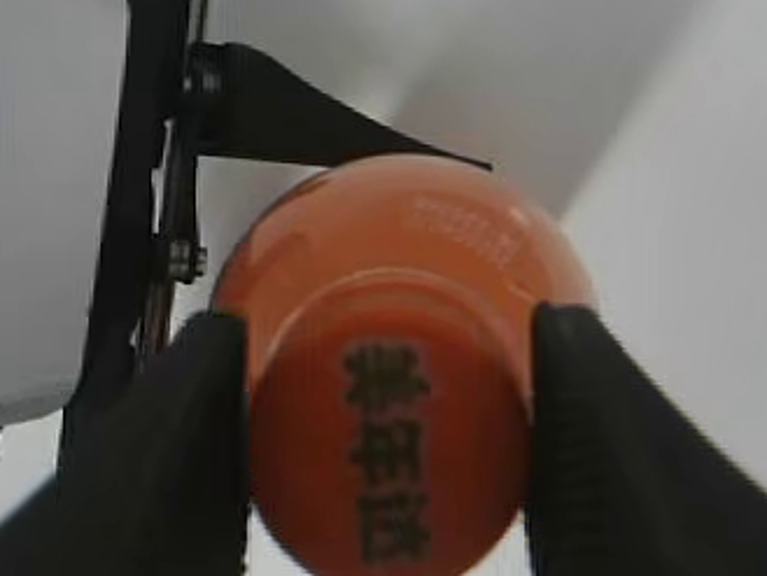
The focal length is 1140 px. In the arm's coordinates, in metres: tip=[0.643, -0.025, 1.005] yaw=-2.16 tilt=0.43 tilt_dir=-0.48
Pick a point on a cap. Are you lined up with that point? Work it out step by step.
Cap: at (388, 430)
Spot straight below the gripper: (393, 402)
Offset right in the picture: about -0.001 m
Offset up in the picture: about -0.001 m
Picture right, in the arm's axes = (cos(yaw), sin(yaw)) = (cos(-2.16), sin(-2.16)) = (-0.556, -0.831)
Picture up, in the arm's axes = (-sin(yaw), cos(yaw)) = (0.831, -0.556)
Move = offset right * picture right + offset up * picture up = -0.001 * (-0.556, -0.831) + (-0.001) * (0.831, -0.556) = (0.000, 0.001) m
New position = tip + move = (0.643, -0.025) + (0.000, 0.001) = (0.643, -0.024) m
Length of the move = sqrt(0.000^2 + 0.001^2) = 0.001 m
Lined up (within 0.02 m)? 0.001 < 0.02, so yes
